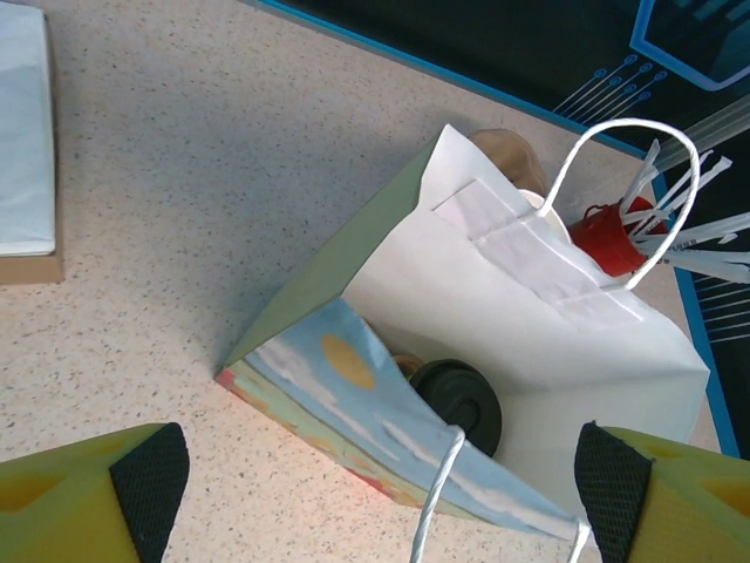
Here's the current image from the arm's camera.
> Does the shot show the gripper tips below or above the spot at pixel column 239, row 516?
above
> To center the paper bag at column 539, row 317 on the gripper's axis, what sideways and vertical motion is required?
right by 105 mm / down by 87 mm
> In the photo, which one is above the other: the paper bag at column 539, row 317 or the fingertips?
the paper bag at column 539, row 317
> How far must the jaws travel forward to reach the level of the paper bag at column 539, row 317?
194 mm
